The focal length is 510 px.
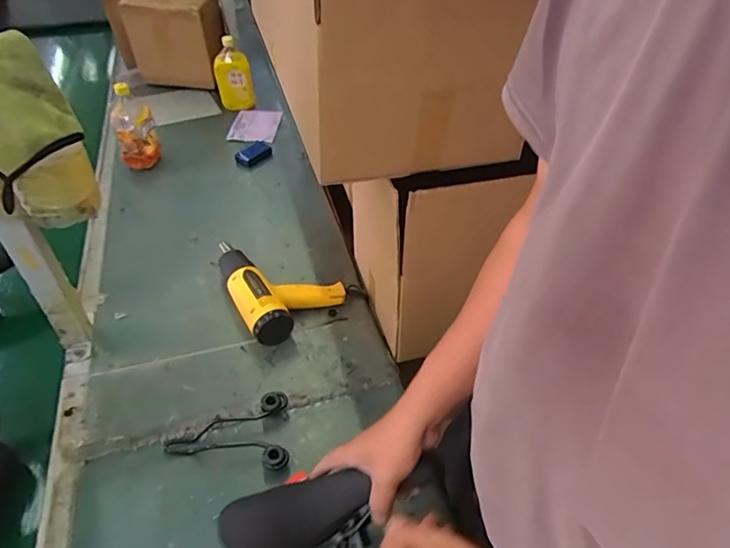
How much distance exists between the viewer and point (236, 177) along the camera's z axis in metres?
1.318

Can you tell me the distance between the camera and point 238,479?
29.63 inches

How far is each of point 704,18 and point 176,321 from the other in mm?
950

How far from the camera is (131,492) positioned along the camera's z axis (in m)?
0.732

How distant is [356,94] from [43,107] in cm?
40.4

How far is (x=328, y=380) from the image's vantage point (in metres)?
0.854

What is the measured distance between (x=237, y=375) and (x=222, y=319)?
14.6cm

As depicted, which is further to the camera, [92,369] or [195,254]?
[195,254]

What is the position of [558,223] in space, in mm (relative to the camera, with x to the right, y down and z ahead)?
(103, -27, 268)

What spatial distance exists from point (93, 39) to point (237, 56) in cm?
128.2

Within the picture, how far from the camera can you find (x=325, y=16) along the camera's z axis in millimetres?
520

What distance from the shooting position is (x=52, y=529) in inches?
27.23

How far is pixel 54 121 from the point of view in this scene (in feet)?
2.181

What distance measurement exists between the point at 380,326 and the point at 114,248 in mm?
579

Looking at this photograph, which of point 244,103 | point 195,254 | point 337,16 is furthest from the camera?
point 244,103

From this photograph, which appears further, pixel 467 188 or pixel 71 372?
pixel 71 372

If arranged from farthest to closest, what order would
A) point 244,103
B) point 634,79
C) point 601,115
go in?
point 244,103
point 601,115
point 634,79

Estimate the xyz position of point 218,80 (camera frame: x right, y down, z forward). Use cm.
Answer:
(-42.6, -56.3, 149.6)

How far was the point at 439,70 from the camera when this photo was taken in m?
0.616

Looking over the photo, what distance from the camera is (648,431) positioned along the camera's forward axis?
0.224 metres

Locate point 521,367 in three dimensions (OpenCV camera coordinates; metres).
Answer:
(0.094, 0.056, 0.304)

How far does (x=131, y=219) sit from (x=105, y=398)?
0.494 metres

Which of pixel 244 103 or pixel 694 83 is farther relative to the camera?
pixel 244 103
